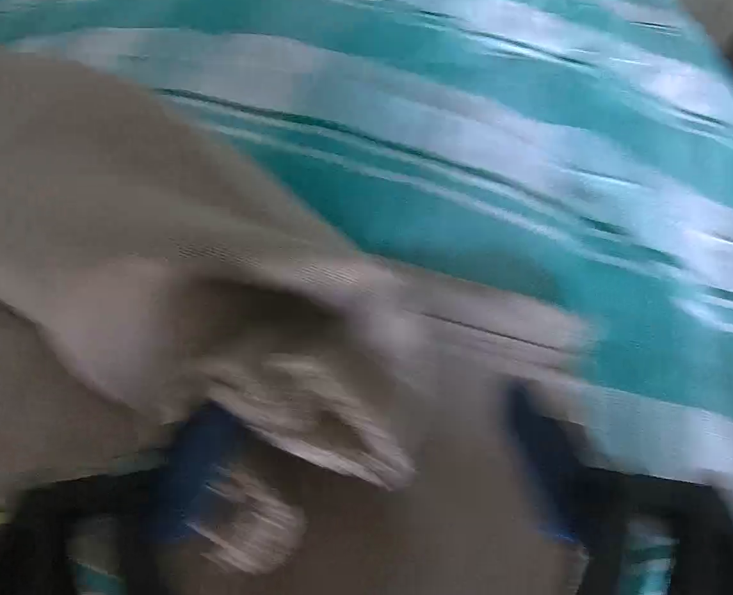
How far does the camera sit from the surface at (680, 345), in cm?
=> 16.0 cm
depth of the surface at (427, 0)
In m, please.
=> 0.272 m
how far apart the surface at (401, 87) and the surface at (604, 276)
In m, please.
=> 0.165 m
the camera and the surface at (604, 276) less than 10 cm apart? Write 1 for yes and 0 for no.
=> 0
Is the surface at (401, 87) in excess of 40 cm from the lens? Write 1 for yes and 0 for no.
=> 0
